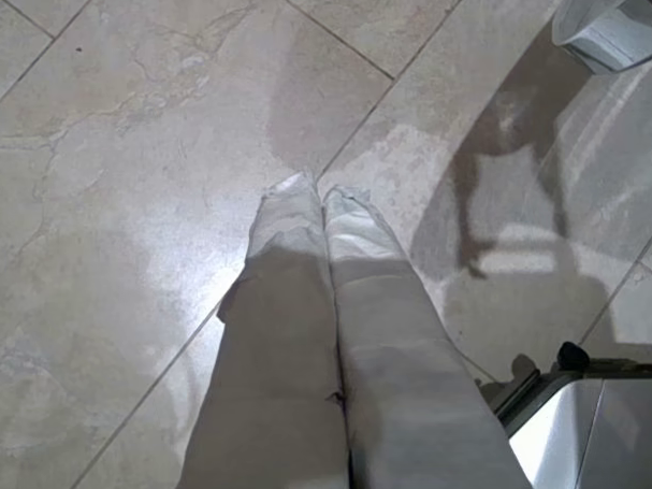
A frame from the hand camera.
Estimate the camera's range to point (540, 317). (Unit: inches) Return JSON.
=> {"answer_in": 31.2}
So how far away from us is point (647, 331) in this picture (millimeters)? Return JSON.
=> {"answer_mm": 798}
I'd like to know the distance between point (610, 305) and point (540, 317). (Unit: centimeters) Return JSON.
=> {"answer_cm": 7.8}
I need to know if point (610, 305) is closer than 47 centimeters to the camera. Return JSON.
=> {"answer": false}
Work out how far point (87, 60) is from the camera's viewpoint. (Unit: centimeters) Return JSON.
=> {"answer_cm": 78.9}
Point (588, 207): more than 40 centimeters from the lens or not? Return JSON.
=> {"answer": true}
